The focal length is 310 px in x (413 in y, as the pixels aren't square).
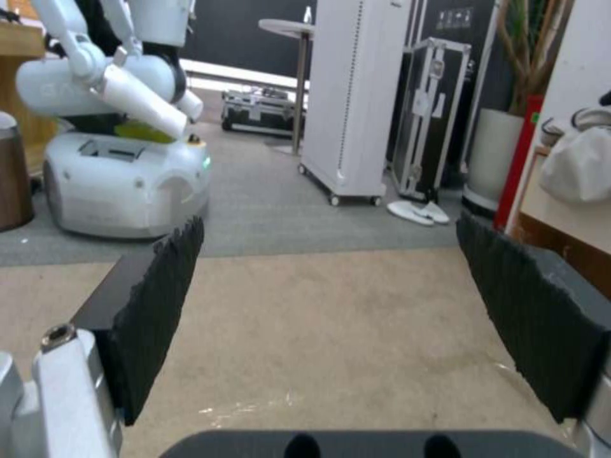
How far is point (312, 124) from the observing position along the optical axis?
6.609ft

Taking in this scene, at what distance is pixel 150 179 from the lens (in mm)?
1093

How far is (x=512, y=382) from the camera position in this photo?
33.09 inches

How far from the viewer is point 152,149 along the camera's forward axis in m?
1.168

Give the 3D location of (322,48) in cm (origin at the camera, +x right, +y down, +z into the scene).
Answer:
(10.4, -81.5, 185.9)

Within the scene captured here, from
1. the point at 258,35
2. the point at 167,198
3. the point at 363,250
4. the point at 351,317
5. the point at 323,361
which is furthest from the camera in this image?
the point at 258,35

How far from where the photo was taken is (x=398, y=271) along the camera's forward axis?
1.259m

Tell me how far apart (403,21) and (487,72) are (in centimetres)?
101.7

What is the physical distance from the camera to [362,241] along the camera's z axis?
4.727ft

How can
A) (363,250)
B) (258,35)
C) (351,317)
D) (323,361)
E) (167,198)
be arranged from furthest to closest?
(258,35), (363,250), (167,198), (351,317), (323,361)

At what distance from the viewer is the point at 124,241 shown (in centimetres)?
112.3

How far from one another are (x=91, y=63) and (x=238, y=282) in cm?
68.0

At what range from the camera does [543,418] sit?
0.754m

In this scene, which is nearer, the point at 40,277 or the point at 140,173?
the point at 40,277

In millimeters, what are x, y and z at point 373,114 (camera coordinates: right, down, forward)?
(363, -460, 1651)

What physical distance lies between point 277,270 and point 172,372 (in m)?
0.493

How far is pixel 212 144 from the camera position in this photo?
8.591 ft

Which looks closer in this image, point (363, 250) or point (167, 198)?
point (167, 198)

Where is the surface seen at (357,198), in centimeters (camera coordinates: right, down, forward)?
(33.2, -15.0, 197.5)

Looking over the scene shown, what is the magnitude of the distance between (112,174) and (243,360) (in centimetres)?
69.4

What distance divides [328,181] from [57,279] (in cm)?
130.7

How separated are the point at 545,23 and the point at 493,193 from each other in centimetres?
87.2

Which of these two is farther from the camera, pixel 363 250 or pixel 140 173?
pixel 363 250
